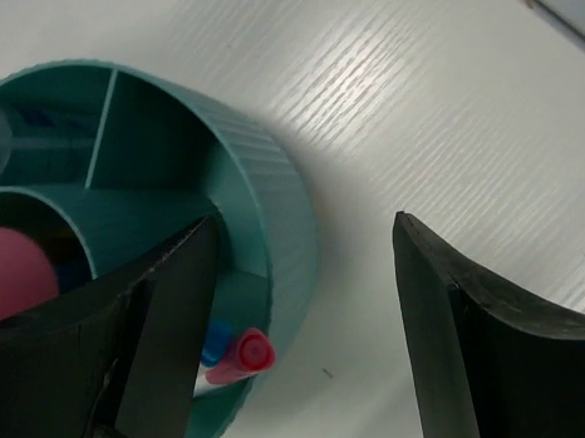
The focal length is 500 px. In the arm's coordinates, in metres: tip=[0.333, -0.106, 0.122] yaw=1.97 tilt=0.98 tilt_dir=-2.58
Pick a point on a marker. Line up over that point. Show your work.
Marker: pixel (249, 358)
Spot straight below the gripper: (359, 217)
Offset right in the image ≈ -0.013 m
Offset up in the image ≈ -0.035 m
Image right, in the arm's axes = (cos(yaw), sin(yaw)) = (cos(1.97), sin(1.97)) = (-0.389, 0.921)
Image up, in the arm's axes = (-sin(yaw), cos(yaw)) = (-0.921, -0.389)
Move = offset right × image right + offset up × image up = -0.013 × (-0.389, 0.921) + (-0.035) × (-0.921, -0.389) = (0.037, 0.002) m
Target = tip + move = (0.333, -0.106) + (0.037, 0.002) = (0.370, -0.104) m
Distance to move = √(0.037² + 0.002²) = 0.037 m
Lined up before the move (within 0.02 m)? 0.037 ≥ 0.02, so no
